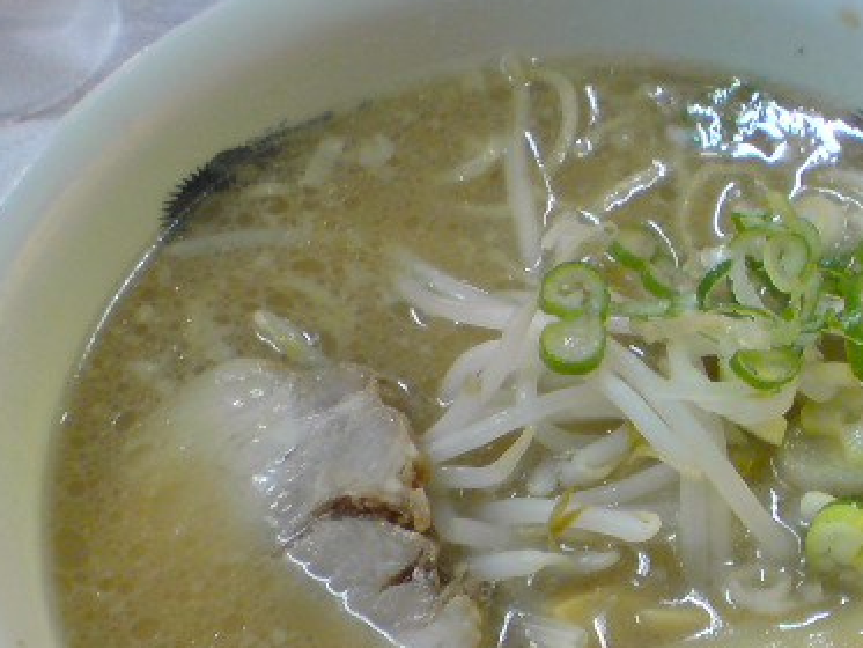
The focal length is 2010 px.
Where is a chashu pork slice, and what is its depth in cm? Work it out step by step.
Position in the image: (327, 489)
Endpoints: (209, 371), (477, 644)
Span in pixels = √((477 - 209)² + (644 - 371)²) = 383 px
Physical span ≈ 6.0 cm
Distance = focal length · physical span / span in pixels = 2010 · 6.0 / 383 = 31.5 cm
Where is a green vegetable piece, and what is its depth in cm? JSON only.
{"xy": [847, 545], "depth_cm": 30.4}
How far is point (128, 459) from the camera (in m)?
0.320
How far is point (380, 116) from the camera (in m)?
0.358
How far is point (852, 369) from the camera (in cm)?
31.9
